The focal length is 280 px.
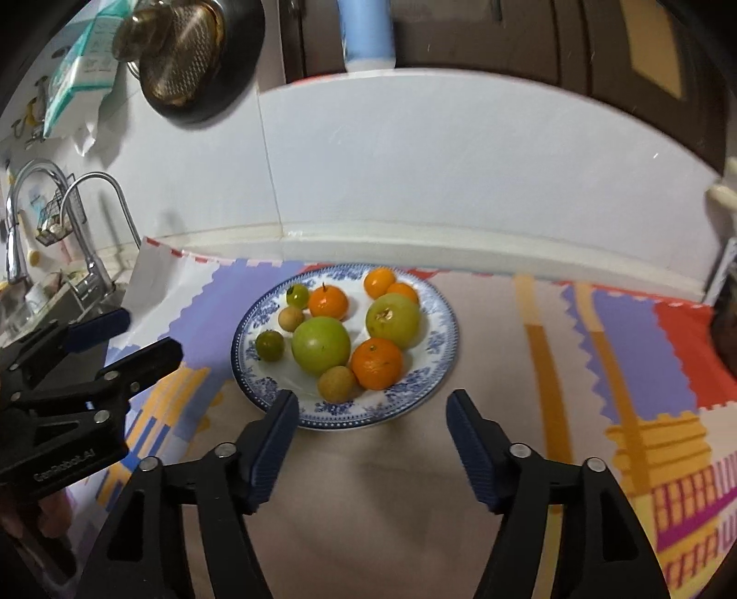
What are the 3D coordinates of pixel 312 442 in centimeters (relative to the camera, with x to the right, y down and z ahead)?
(-4.5, 9.4, 19.6)

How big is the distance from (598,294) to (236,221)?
0.527m

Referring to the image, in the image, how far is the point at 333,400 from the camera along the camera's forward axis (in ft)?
0.676

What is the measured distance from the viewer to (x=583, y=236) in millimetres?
277

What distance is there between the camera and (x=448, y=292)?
313mm

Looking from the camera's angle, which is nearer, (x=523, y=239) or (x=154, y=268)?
(x=523, y=239)

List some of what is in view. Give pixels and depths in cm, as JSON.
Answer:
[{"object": "orange", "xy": [377, 363], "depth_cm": 21.0}, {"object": "green apple", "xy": [322, 346], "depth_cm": 21.6}, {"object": "tan fruit", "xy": [335, 384], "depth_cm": 20.5}]

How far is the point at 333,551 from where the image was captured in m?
0.133

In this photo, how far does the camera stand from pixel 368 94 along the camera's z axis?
0.772 ft

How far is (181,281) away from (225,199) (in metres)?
0.155

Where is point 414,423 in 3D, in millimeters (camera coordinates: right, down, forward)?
(32, 81, 203)

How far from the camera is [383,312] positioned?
0.768ft

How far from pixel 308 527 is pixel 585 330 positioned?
330mm

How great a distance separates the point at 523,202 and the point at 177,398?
0.431 metres

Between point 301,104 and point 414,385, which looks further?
point 301,104

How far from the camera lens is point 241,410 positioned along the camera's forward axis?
218mm

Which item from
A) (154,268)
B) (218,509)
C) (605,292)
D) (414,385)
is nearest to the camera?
(218,509)

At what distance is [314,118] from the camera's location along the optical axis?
0.862 ft
